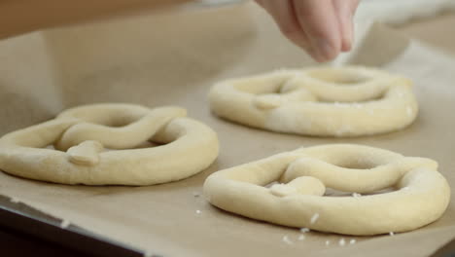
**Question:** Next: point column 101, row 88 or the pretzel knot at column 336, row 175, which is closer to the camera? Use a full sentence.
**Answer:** Comparing how far point column 101, row 88 and the pretzel knot at column 336, row 175 are from the camera, the nearer is the pretzel knot at column 336, row 175.

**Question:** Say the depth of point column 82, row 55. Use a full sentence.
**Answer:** Relative to the camera, point column 82, row 55 sits at a depth of 30.4 inches.

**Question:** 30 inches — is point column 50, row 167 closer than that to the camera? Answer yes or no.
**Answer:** yes

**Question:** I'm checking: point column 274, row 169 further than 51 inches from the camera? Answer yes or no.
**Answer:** no

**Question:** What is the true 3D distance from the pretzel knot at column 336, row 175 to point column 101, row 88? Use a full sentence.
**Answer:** Going straight from the pretzel knot at column 336, row 175 to point column 101, row 88 covers 9.1 inches.

